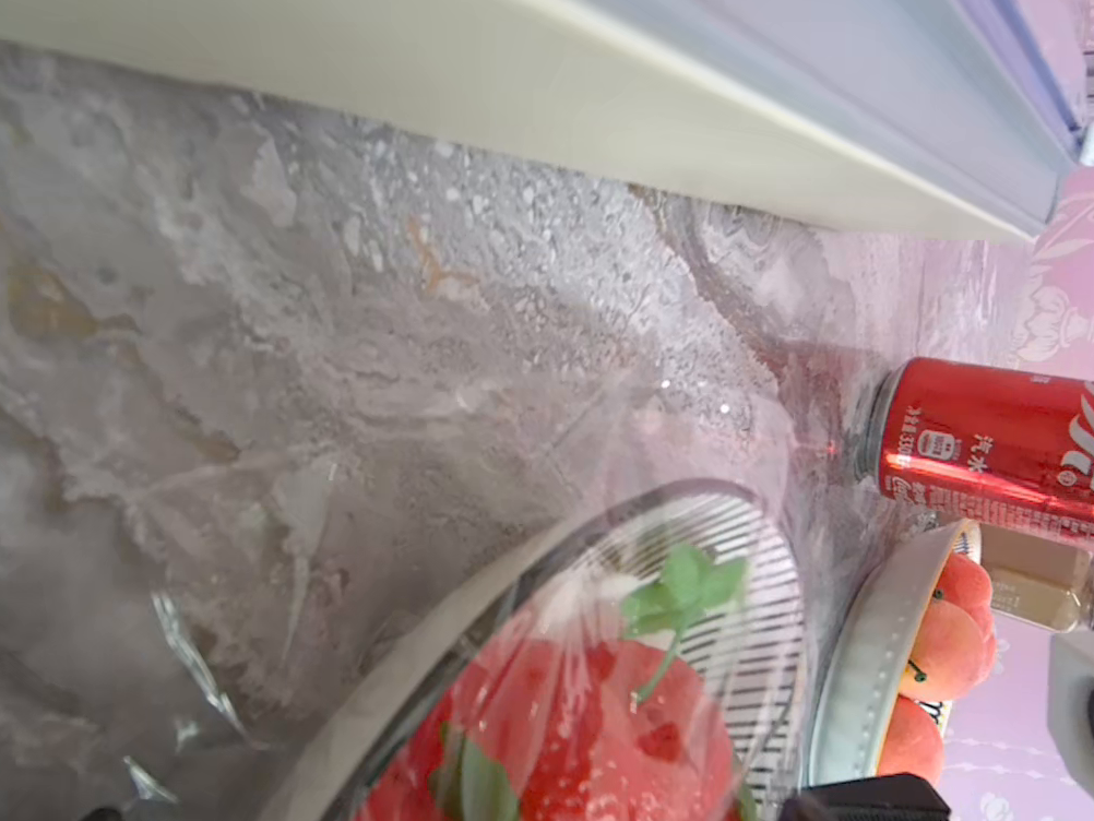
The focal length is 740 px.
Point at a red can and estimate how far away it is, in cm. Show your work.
Position in the image: (1077, 462)
Edge pixels: (1019, 529), (1059, 378)
Size in pixels = √((1059 − 1019)² + (529 − 378)²) = 156 px
True size ≈ 6.1 cm
Distance = focal length × true size / size in pixels = 740 × 6.1 / 156 = 28.9 cm
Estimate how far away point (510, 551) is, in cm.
14.6
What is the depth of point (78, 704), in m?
0.098
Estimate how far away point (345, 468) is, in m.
0.124
